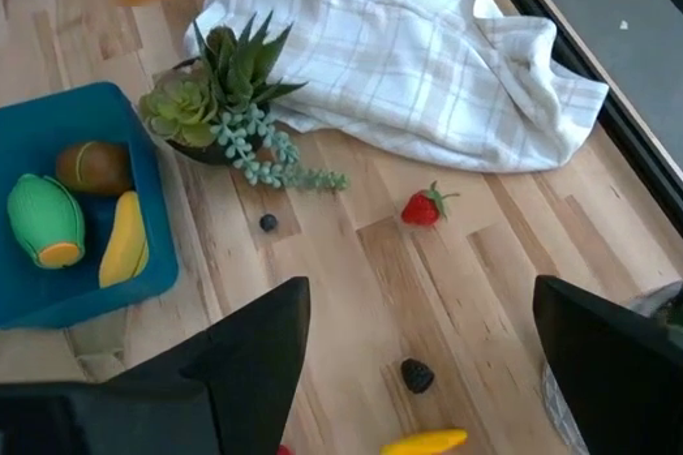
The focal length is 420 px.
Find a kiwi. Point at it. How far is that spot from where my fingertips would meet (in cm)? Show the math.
Where the fingertips would meet: pixel (429, 295), depth: about 10.9 cm
Kiwi: pixel (93, 166), depth: about 35.0 cm
Ahead = object depth - fingertip depth = 35.0 - 10.9 = 24.1 cm
Right of the fingertips: about -25.8 cm
Down from the fingertips: about -6.6 cm
Distance = sqrt(ahead^2 + right^2 + down^2) = sqrt(24.1^2 + (-25.8)^2 + (-6.6)^2) = 35.9 cm
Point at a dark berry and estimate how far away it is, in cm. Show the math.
Location: (416, 374)
Edge pixels: (402, 361), (427, 387)
Size in pixels = sqrt((427 - 402)^2 + (387 - 361)^2) = 36 px
True size: about 2.8 cm
Distance from the camera = focal length * true size / size in pixels = 420 * 2.8 / 36 = 32.7 cm
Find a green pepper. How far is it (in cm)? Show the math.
Location: (43, 219)
Edge pixels: (19, 179), (75, 263)
Size in pixels = sqrt((75 - 19)^2 + (263 - 179)^2) = 101 px
True size: about 8.7 cm
Distance from the camera = focal length * true size / size in pixels = 420 * 8.7 / 101 = 36.2 cm
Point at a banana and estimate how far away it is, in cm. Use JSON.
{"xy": [124, 240], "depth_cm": 34.4}
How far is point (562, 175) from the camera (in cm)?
41.2
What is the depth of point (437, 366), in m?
0.35
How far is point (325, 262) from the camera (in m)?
0.38
